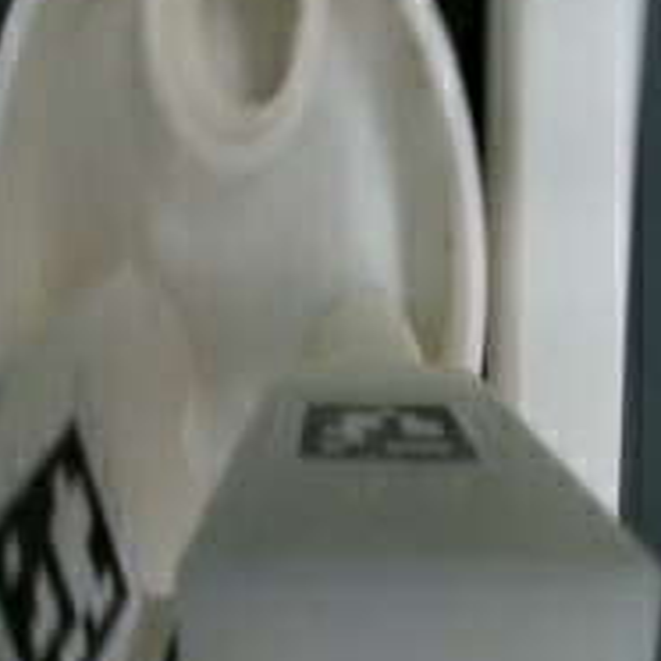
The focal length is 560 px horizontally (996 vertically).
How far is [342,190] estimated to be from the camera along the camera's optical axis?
0.408 ft

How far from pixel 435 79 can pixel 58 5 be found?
0.241 ft

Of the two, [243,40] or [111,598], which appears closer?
[111,598]

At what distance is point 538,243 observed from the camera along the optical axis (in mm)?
105

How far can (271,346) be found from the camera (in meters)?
0.132

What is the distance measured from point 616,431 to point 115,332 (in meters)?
0.098

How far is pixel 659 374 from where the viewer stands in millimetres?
141

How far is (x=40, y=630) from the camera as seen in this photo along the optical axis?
0.263 ft

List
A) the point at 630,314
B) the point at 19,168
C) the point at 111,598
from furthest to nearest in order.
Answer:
the point at 630,314
the point at 19,168
the point at 111,598

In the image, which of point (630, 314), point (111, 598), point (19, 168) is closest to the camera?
point (111, 598)

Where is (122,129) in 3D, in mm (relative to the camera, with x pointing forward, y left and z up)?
(123, 45, 25)

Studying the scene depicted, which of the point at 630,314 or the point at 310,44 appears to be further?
the point at 630,314

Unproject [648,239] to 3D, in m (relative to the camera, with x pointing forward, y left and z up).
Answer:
(0.135, -0.077, 0.012)

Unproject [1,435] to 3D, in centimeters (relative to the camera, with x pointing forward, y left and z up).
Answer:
(8.1, 4.7, -0.8)

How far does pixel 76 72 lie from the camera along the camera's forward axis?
121mm

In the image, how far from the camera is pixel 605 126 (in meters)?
0.101

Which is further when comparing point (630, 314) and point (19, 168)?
point (630, 314)

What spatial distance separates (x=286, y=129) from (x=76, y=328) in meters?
0.048

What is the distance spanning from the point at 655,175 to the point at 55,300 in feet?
0.460

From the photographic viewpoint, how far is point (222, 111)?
119 millimetres

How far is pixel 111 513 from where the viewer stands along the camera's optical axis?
95mm

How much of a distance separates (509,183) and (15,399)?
3.35 inches

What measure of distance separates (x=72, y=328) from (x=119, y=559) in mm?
24
